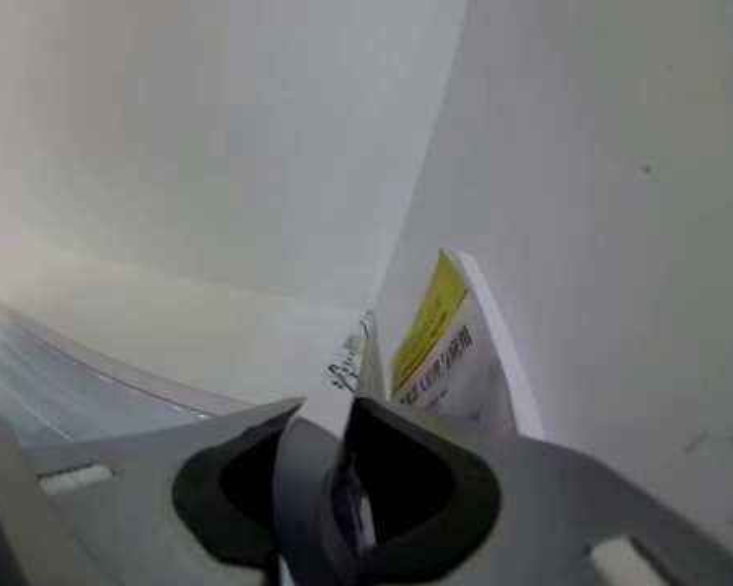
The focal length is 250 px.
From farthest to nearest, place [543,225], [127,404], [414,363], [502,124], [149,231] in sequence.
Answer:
[149,231]
[127,404]
[414,363]
[502,124]
[543,225]

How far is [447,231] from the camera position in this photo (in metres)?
0.27

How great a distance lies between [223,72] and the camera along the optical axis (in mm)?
227

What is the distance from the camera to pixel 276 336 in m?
0.52

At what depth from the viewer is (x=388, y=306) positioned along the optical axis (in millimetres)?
466

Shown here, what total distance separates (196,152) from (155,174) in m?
0.11

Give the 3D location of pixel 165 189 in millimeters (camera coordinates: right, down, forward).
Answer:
(-368, -190, 345)

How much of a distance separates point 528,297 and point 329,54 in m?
0.34

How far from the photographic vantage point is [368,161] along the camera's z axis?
34.0 cm

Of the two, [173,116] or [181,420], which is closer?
[173,116]

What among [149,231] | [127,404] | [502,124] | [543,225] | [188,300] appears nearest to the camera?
[543,225]

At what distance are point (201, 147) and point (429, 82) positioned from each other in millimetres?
351

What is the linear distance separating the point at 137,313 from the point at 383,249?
1.895 feet

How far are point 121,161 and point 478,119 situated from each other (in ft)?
1.89

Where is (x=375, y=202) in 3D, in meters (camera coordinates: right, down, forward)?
(0.016, -0.149, 0.392)

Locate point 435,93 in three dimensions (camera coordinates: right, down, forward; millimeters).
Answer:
(98, -262, 269)

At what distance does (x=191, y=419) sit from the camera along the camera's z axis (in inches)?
14.23

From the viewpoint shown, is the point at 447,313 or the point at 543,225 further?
the point at 447,313

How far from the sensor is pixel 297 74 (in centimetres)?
24.4

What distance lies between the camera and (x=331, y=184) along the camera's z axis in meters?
0.37

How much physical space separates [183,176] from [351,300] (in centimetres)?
42.8

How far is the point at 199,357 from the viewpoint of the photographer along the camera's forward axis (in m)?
0.43
